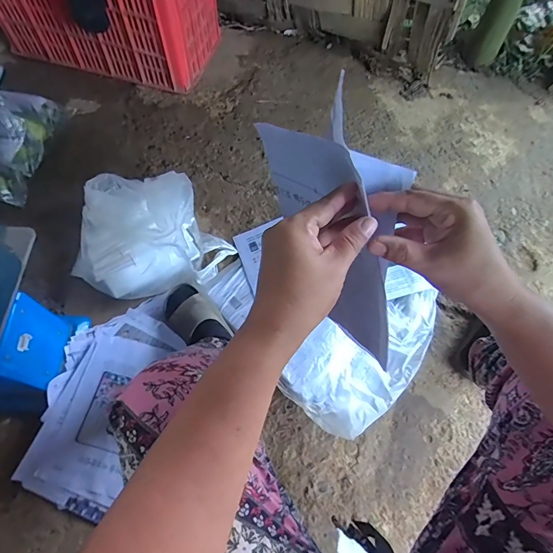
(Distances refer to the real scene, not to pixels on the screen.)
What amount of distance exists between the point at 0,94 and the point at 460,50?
1.483 m

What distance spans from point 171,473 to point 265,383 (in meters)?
0.082

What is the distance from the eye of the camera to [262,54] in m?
1.248

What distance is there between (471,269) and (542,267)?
839mm

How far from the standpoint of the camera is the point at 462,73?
1.268 meters

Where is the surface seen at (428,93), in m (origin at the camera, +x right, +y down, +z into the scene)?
(0.490, -0.593, 1.215)

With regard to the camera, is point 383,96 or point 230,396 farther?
point 383,96

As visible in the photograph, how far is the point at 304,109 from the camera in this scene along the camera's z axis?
1.171 metres

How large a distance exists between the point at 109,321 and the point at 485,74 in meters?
1.390

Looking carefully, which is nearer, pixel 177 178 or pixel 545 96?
pixel 177 178

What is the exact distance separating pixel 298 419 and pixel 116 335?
0.412 m

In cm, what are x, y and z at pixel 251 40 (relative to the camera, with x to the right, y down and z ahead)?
(-8.2, -79.0, 125.6)

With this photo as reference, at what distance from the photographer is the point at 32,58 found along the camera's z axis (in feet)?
3.855

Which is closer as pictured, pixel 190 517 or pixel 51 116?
pixel 190 517

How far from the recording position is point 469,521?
0.398 meters

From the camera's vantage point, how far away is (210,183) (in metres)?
1.009

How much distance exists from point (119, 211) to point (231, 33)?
79.3 centimetres

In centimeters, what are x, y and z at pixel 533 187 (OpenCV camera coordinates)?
(73.2, -25.5, 107.0)

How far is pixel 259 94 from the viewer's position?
1.169 metres

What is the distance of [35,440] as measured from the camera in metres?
0.695

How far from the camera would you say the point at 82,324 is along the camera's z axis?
0.805 meters

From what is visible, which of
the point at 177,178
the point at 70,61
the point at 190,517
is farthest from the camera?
the point at 70,61

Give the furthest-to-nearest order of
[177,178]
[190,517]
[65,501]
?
[177,178] → [65,501] → [190,517]
